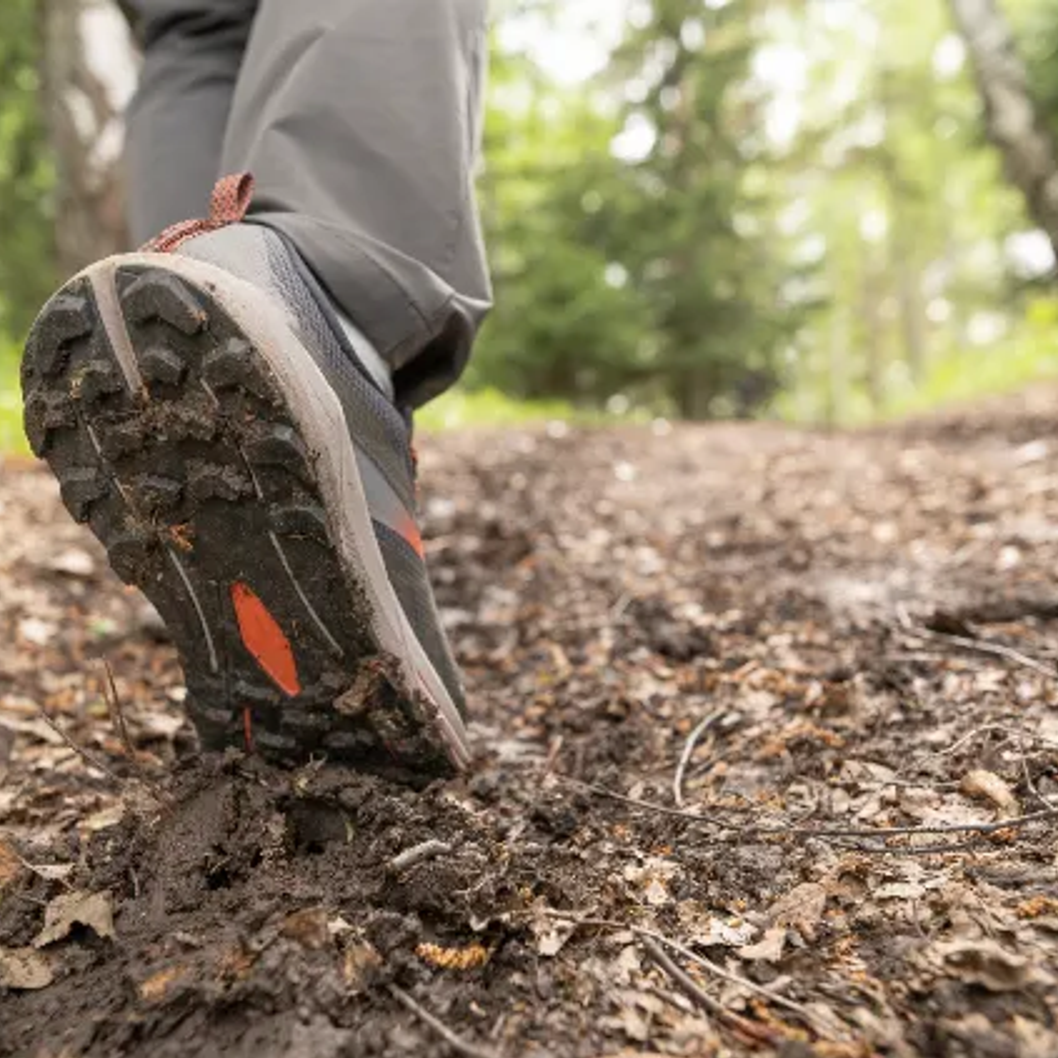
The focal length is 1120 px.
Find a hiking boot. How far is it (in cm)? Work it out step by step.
Location: (251, 491)
Edge pixels: (126, 256), (396, 771)
Size in pixels = sqrt((396 - 126)**2 + (771 - 256)**2) = 581 px
Real size ~ 25.0 cm
Depth = focal length * real size / size in pixels = 1120 * 25.0 / 581 = 48.2 cm
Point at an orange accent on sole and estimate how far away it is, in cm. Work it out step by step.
Location: (266, 639)
Edge pixels: (233, 584), (296, 694)
Size in pixels = sqrt((296 - 233)**2 + (694 - 584)**2) = 127 px
Real size ~ 5.7 cm
Depth = focal length * real size / size in pixels = 1120 * 5.7 / 127 = 50.3 cm
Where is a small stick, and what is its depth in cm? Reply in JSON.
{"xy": [1039, 816], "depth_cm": 47.0}
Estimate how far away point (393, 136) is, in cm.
54.2
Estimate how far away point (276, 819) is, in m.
0.496
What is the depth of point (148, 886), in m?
0.469
